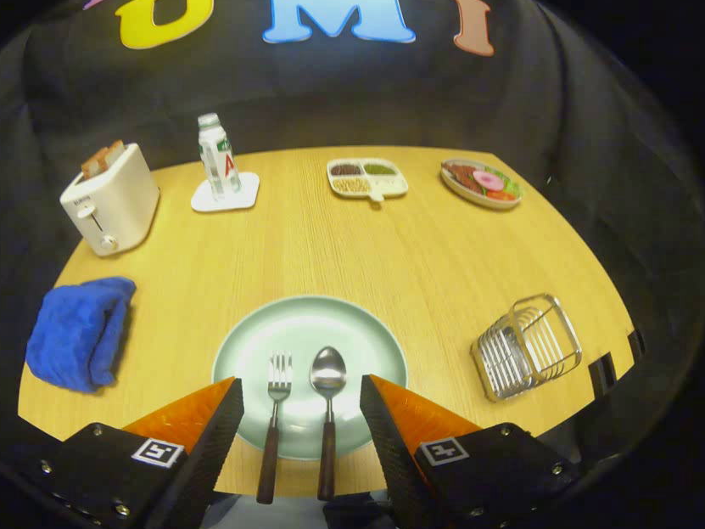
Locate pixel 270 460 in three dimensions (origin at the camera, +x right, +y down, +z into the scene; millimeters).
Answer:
(-58, 186, 160)

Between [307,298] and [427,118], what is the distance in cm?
66.9

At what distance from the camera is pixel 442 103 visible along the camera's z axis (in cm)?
60.0

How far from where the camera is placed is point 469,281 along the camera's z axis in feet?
1.241

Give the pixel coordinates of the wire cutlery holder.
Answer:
(527, 347)

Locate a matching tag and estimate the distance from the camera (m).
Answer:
(441, 450), 0.065 m

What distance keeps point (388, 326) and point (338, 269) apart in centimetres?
11.5

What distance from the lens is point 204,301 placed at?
314 mm

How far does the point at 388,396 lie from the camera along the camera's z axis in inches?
4.75

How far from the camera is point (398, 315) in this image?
0.329m

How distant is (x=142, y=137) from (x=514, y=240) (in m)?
0.920

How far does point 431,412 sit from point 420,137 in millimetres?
785

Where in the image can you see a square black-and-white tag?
(157, 452)

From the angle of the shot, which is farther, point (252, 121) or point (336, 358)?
point (252, 121)

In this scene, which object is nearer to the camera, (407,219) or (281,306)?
(281,306)

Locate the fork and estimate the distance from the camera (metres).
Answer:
(274,427), 0.200 metres

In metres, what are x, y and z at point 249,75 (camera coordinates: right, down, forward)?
(-0.212, -0.510, 0.453)

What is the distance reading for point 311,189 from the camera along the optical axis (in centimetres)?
52.0

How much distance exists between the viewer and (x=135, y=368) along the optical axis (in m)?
0.227

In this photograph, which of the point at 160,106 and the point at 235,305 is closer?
the point at 235,305

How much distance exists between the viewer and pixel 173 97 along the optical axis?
43.0 cm

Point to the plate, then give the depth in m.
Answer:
(366, 338), 0.290 m
